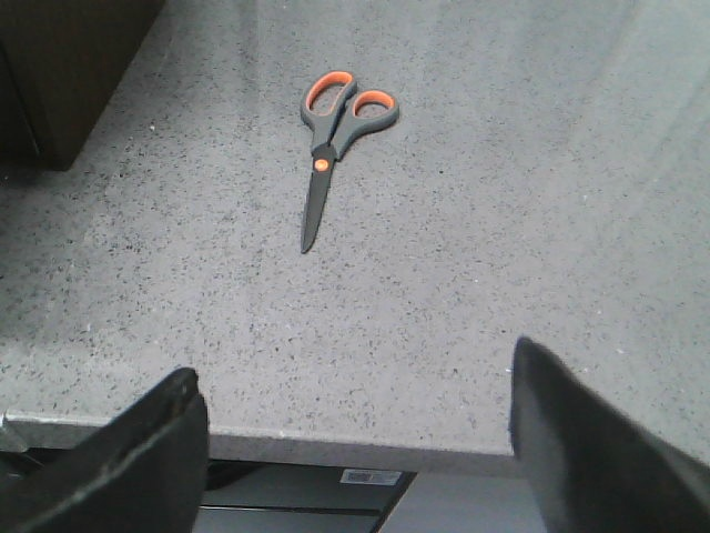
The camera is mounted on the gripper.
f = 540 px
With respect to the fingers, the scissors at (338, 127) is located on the left.
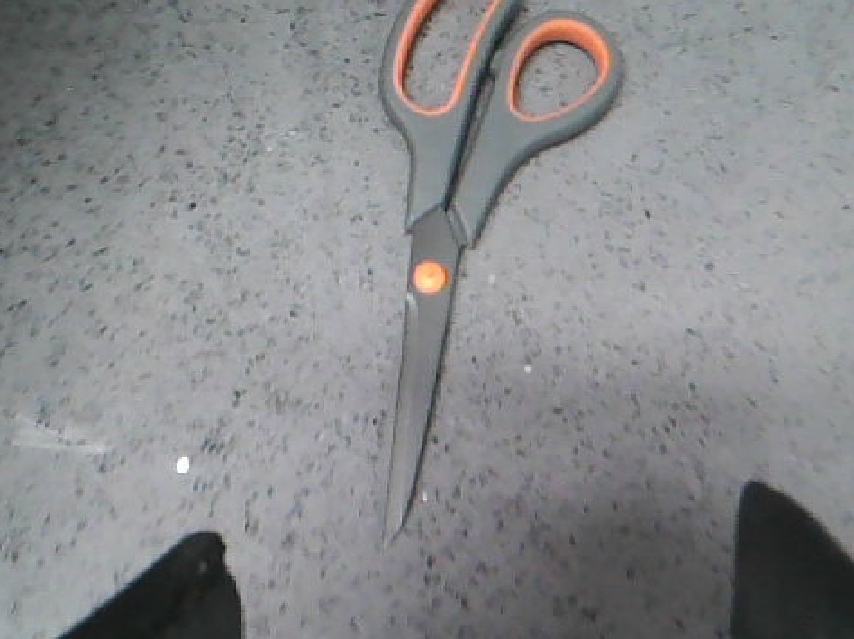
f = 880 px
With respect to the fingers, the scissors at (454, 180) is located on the left.
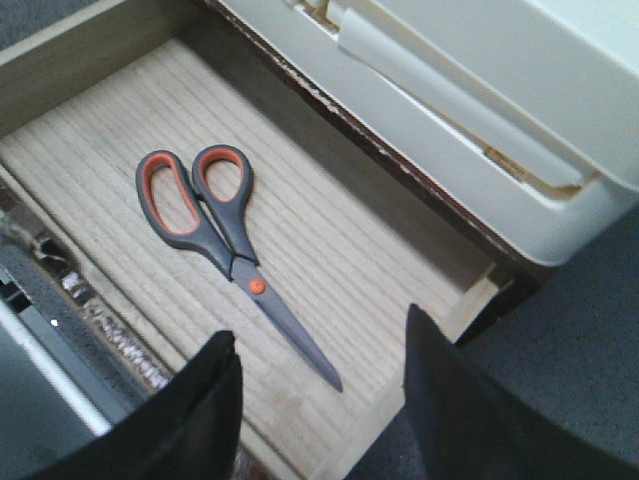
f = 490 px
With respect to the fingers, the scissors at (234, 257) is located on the left.
